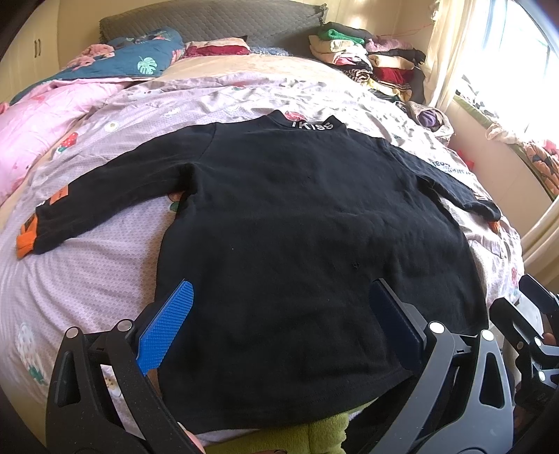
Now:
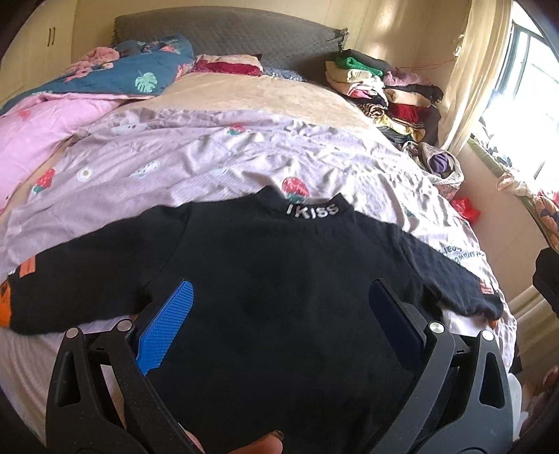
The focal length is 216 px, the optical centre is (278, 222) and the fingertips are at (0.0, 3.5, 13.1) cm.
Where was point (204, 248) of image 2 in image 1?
[231, 144]
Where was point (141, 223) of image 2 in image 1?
[176, 136]
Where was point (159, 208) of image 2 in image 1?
[189, 127]
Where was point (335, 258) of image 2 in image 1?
[336, 152]
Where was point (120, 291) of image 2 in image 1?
[159, 179]
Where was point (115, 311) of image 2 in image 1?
[153, 193]
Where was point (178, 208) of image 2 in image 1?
[206, 126]
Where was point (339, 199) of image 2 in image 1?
[332, 119]
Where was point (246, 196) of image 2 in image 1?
[258, 118]
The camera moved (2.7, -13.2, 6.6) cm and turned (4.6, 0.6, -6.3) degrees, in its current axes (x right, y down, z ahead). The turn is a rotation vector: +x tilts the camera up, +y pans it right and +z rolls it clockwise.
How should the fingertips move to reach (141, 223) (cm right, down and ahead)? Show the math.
Same point in image 1: (176, 136)
Lens distortion: too large to triangulate
Depth ≈ 24.2 cm
Right of the camera ≈ -18.0 cm
Down from the camera ≈ 0.1 cm
From the fingertips = (right, down, depth) - fingertips = (-18.0, 0.1, 24.2) - (0.0, 3.5, 13.1) = (-18.0, -3.4, 11.1) cm
Would closing now pinch that exact spot? no
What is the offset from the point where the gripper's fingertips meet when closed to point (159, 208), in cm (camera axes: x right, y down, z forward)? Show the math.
Same point in image 1: (189, 127)
Lens distortion: too large to triangulate
Depth ≈ 26.8 cm
Right of the camera ≈ -16.8 cm
Down from the camera ≈ -2.0 cm
From the fingertips = (right, down, depth) - fingertips = (-16.8, -2.0, 26.8) - (0.0, 3.5, 13.1) = (-16.8, -5.5, 13.7) cm
Would closing now pinch that exact spot? no
